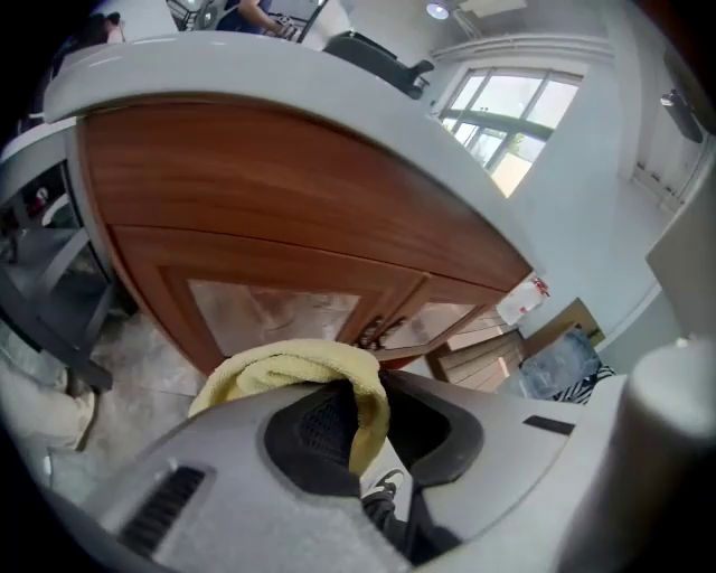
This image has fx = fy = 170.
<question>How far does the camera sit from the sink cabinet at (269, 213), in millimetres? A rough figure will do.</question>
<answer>89 millimetres</answer>
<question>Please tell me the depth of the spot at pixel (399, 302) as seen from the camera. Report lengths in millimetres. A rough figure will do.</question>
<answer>207 millimetres</answer>
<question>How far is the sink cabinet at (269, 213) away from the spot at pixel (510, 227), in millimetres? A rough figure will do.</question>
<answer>211 millimetres</answer>
